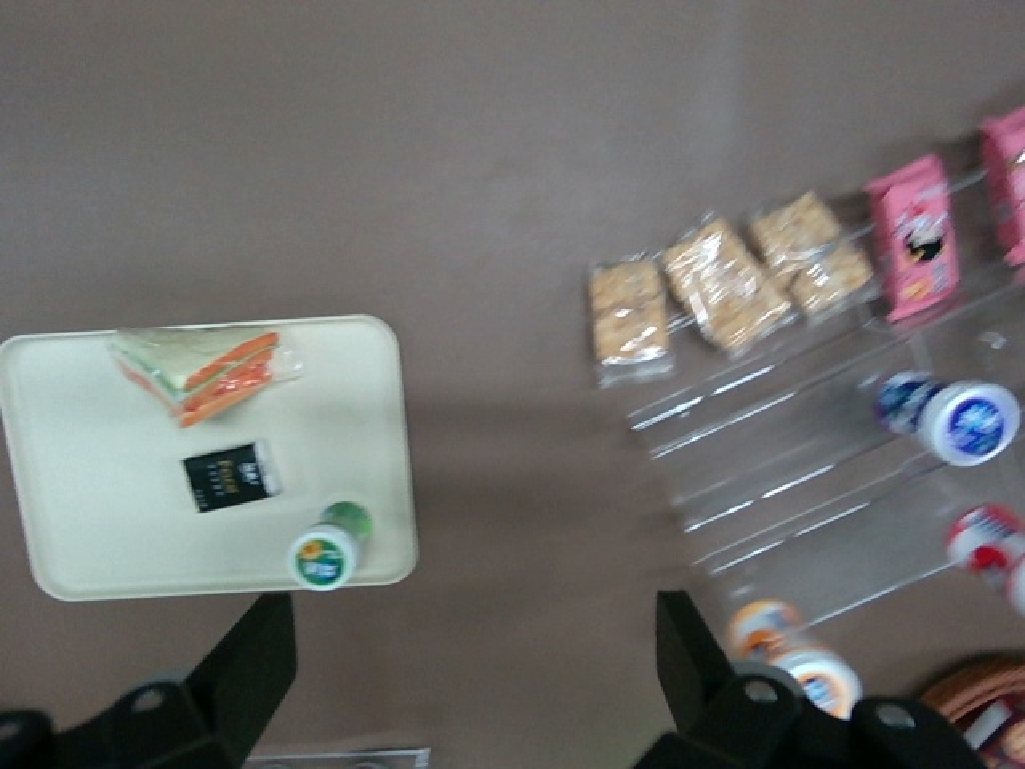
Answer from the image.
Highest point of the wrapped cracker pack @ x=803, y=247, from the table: 59mm
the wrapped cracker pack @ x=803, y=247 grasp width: 66mm
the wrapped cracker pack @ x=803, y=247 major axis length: 101mm
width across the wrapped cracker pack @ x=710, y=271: 69mm
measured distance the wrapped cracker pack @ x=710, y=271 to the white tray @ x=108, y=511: 621mm
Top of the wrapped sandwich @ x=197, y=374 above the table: 106mm
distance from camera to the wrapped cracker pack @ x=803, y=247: 533mm
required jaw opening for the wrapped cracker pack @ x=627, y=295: 64mm
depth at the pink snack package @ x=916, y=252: 504mm
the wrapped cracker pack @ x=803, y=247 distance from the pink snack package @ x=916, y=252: 87mm
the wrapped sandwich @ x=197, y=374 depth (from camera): 493mm
